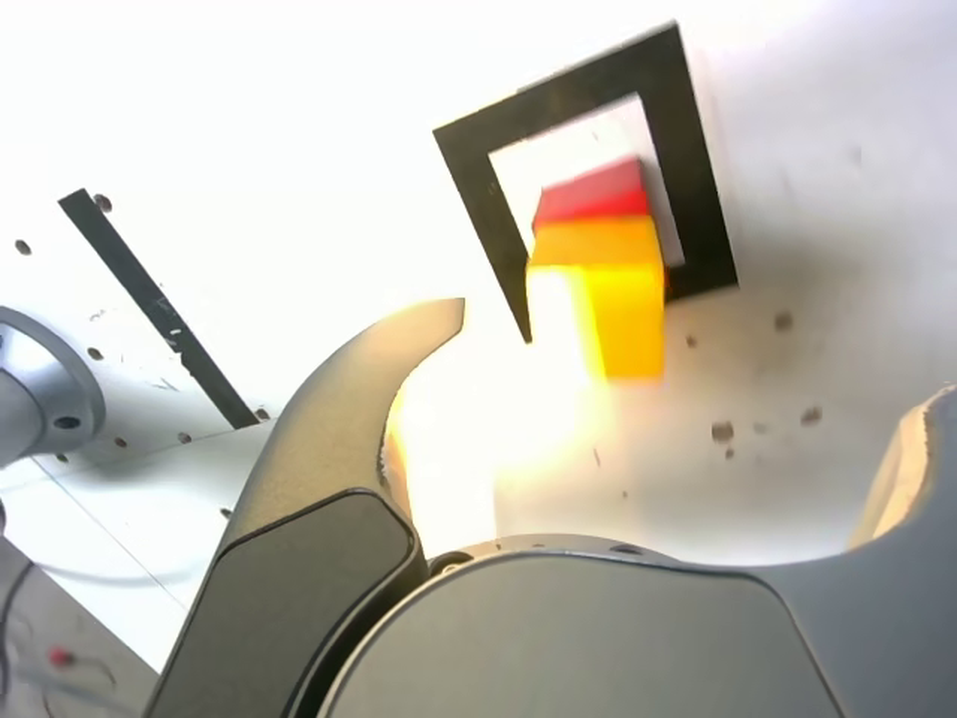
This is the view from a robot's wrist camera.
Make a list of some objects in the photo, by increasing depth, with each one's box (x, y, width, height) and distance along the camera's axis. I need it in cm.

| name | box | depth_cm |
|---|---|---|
| yellow block | [526, 217, 138, 161] | 16.4 |
| red block | [532, 159, 117, 70] | 20.8 |

